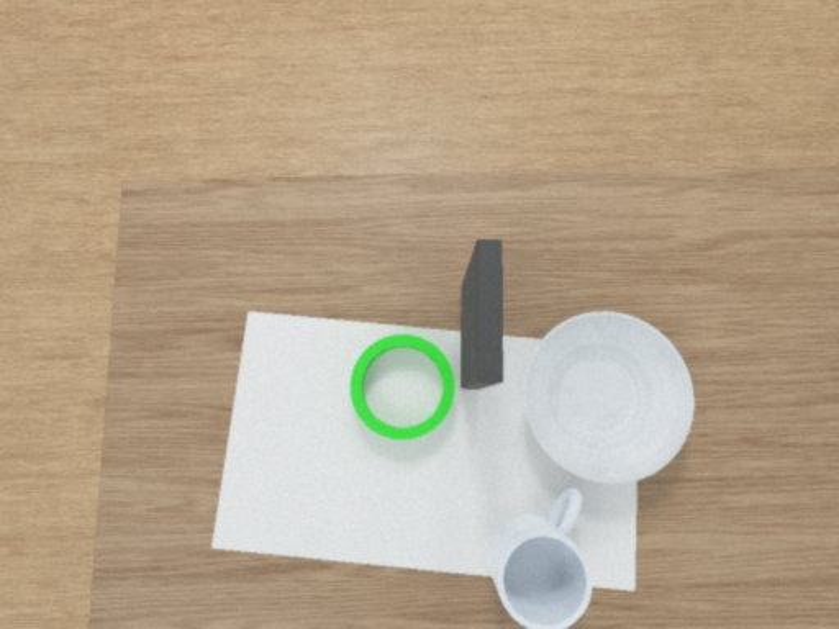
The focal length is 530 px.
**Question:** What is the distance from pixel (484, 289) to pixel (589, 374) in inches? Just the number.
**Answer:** 7.6

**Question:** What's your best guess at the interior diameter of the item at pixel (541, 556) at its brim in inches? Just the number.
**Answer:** 2.6

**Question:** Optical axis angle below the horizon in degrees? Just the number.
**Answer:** 80

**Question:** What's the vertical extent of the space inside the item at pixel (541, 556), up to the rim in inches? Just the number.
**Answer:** 2.4

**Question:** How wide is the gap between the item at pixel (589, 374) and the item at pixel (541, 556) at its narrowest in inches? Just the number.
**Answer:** 0.4

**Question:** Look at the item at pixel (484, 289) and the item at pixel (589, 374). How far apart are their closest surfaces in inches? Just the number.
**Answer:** 1.4

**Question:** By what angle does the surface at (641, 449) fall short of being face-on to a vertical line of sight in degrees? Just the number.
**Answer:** 40

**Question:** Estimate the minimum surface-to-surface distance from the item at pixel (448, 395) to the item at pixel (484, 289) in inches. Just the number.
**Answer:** 0.3

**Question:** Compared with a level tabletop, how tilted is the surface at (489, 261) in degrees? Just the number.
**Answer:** 0

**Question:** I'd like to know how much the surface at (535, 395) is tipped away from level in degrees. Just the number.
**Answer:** 40

